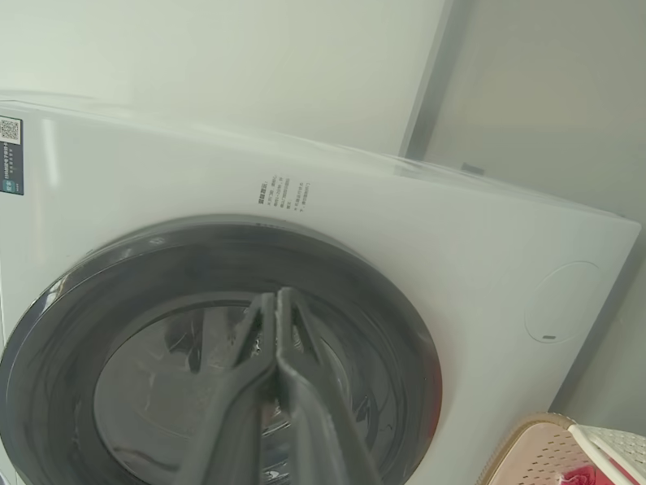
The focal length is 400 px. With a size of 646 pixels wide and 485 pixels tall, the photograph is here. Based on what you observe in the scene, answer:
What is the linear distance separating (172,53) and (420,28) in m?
0.517

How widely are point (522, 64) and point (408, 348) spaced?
561mm

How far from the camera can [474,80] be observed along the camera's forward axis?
84.6 cm

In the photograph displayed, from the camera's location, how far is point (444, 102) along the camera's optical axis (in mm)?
954

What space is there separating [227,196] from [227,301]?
3.97 inches

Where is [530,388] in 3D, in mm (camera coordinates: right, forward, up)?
(255, 513, -182)

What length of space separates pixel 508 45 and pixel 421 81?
0.203 m

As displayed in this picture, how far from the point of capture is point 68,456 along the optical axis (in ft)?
1.211

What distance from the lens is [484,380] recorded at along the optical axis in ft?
1.604

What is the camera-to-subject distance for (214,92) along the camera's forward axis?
0.807 m

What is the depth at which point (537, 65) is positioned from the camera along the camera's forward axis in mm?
685

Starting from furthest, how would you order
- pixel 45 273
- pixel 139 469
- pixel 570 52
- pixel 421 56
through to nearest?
pixel 421 56
pixel 570 52
pixel 139 469
pixel 45 273

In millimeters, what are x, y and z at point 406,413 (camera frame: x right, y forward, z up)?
(93, 450, -193)

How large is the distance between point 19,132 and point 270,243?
0.670ft

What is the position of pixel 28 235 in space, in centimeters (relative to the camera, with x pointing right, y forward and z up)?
(-23.7, 29.4, 0.6)

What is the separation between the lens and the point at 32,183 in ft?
0.928

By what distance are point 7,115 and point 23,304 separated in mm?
155

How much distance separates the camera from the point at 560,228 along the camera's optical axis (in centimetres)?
44.2

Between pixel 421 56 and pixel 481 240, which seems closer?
pixel 481 240

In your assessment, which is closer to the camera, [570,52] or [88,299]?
[88,299]

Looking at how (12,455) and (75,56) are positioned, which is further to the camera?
(75,56)

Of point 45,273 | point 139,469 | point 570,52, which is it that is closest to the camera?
point 45,273

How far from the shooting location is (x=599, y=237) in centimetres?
46.2
